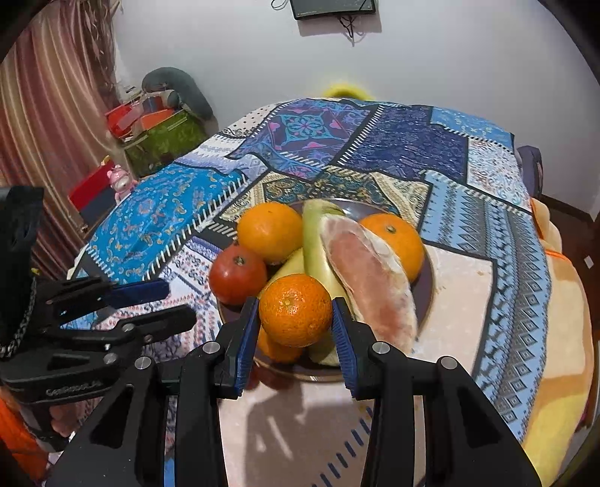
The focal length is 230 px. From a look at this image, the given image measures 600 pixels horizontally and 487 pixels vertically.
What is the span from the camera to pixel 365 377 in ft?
0.216

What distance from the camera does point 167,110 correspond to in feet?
3.699

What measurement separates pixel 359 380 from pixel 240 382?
39mm

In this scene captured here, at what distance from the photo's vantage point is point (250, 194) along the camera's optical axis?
12.70 inches

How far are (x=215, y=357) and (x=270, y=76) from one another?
1.402 metres

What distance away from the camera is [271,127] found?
39.3 centimetres

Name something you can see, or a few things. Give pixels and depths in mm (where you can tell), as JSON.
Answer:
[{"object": "pomelo wedge", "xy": [371, 277], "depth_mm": 131}, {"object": "green banana", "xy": [315, 240]}, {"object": "red tomato", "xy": [237, 274], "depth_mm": 167}, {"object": "brown plate", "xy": [428, 285], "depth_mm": 165}]

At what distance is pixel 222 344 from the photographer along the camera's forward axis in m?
0.079

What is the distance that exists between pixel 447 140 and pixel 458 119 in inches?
3.61

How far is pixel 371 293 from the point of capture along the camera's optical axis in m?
0.130

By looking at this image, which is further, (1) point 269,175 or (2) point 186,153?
(2) point 186,153

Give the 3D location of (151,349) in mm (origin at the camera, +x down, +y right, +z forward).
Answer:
(100, -140, 182)

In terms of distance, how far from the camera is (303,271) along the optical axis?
0.173m

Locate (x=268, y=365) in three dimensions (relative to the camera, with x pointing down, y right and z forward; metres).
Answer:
(0.081, -0.017, 0.145)

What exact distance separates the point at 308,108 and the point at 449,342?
1.644 ft

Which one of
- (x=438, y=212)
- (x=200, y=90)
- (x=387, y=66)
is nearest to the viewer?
(x=438, y=212)

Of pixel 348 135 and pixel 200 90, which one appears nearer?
pixel 348 135

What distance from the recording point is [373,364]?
0.230 ft
